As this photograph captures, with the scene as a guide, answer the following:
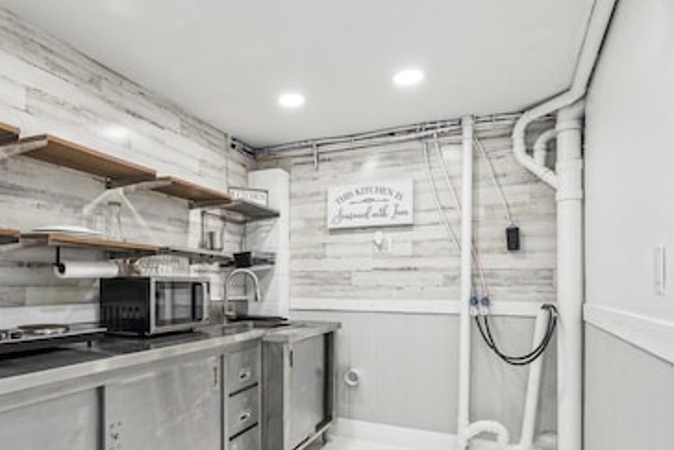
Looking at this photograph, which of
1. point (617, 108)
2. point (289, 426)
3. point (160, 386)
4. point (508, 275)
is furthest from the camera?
point (508, 275)

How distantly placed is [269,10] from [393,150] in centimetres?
182

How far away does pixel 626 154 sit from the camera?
6.60 feet

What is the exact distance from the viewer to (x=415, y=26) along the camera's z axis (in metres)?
2.39

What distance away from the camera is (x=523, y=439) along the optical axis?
314 cm

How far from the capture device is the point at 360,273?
376 centimetres

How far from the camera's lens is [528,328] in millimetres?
3352

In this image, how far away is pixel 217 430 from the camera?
87.4 inches

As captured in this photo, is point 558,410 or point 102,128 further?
point 558,410

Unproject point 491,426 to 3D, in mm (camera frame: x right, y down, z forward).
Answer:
(978, 1331, 3195)

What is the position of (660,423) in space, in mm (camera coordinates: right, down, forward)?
(878, 563, 1448)

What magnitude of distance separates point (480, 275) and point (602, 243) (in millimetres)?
1064

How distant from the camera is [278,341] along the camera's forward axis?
2.76 metres

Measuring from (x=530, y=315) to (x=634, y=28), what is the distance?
1.90m

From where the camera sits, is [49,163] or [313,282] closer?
[49,163]

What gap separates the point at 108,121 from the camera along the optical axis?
250 centimetres

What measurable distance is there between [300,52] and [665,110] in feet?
5.20

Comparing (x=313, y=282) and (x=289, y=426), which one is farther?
(x=313, y=282)

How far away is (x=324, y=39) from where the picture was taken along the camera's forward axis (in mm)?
2445

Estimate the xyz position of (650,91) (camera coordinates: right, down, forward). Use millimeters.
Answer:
(920, -383, 1698)

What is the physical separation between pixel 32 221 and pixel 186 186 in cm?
89

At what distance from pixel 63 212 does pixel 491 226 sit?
107 inches

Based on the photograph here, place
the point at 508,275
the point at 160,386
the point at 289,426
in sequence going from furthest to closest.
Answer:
the point at 508,275 > the point at 289,426 > the point at 160,386
